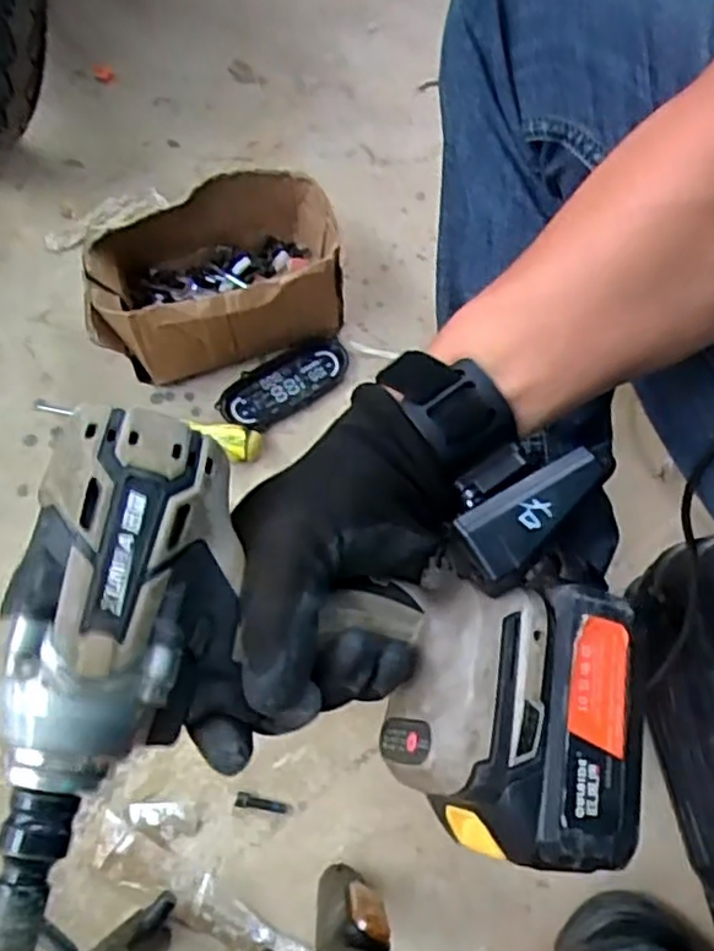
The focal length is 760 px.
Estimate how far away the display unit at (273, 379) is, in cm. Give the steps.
Edges: (223, 418), (345, 349)
Real span ≈ 13.0 cm
Span in pixels = √((345 − 223)² + (418 − 349)²) = 140 px
Depth = focal length × real span ÷ span in pixels = 760 × 13.0 ÷ 140 = 70.6 cm
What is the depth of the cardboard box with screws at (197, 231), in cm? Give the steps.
Edges: (84, 317), (340, 236)
Real span ≈ 24.5 cm
Span in pixels = √((340 − 84)² + (317 − 236)²) = 269 px
Depth = focal length × real span ÷ span in pixels = 760 × 24.5 ÷ 269 = 69.2 cm
